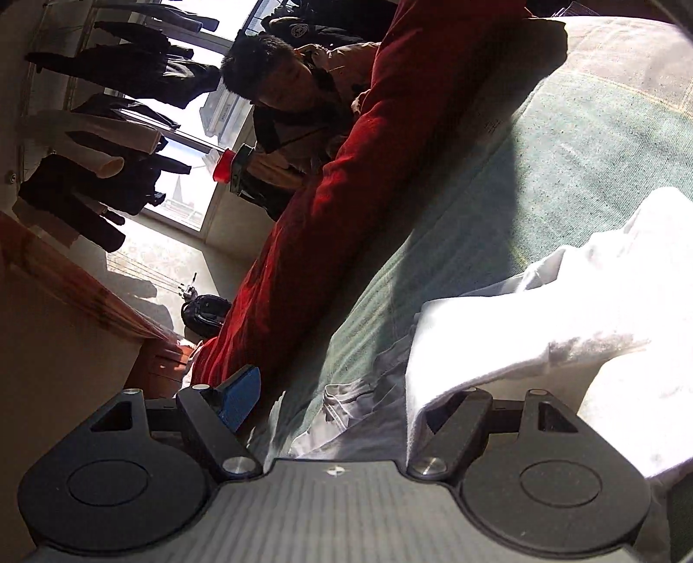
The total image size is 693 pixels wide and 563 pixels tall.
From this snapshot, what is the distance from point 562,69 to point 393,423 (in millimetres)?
392

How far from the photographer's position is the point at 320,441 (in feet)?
1.221

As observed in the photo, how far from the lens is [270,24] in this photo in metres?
0.955

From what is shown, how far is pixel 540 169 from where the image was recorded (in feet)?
0.714

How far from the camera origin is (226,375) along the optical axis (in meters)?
0.869

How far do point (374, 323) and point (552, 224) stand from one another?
0.241 metres

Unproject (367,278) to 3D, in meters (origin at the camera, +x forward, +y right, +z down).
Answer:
(0.463, 0.046, -0.029)

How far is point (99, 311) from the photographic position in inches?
60.79

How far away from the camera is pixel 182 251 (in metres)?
2.423

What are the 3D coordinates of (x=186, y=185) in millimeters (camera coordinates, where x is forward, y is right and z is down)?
(2272, -1197, -905)

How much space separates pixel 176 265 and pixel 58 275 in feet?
3.286

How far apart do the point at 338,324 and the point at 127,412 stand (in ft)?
1.441

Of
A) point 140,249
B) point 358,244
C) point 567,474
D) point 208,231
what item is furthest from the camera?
point 208,231

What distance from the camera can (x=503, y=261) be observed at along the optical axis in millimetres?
231

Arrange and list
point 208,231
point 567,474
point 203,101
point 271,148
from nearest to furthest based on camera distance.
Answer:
point 567,474, point 271,148, point 203,101, point 208,231

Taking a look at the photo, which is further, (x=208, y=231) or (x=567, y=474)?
(x=208, y=231)

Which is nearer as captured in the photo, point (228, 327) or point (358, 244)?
point (358, 244)

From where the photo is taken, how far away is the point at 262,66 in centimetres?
58.6

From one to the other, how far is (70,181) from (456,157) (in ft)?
6.758

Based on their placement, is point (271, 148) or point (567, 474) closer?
point (567, 474)

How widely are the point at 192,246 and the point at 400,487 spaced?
2.797 m

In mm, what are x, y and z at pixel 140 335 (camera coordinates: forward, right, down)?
(1677, -1174, 223)

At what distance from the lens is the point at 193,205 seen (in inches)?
94.97
